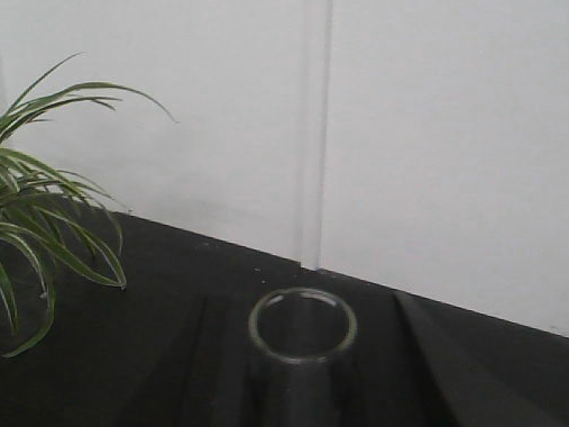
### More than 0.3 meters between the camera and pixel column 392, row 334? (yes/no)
No.

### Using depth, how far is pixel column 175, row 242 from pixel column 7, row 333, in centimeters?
Around 31.8 centimeters.

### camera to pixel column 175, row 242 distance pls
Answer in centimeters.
Looks like 98.4 centimeters.

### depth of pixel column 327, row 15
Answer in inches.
29.5 inches from the camera.

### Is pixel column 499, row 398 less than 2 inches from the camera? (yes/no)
No.

